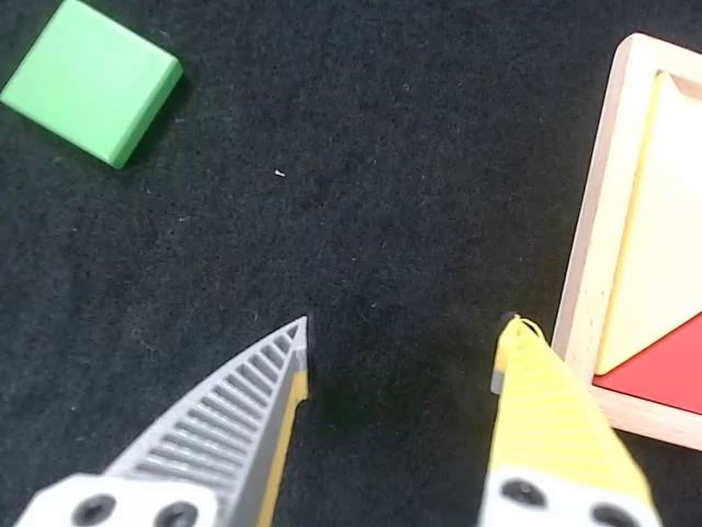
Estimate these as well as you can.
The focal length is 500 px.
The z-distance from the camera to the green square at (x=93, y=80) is 5.5 in.
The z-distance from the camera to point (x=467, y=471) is 5.8 in.
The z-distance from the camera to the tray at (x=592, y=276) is 5.9 in.
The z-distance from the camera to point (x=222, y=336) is 5.7 in.
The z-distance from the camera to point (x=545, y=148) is 6.3 in.
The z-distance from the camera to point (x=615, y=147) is 6.1 in.
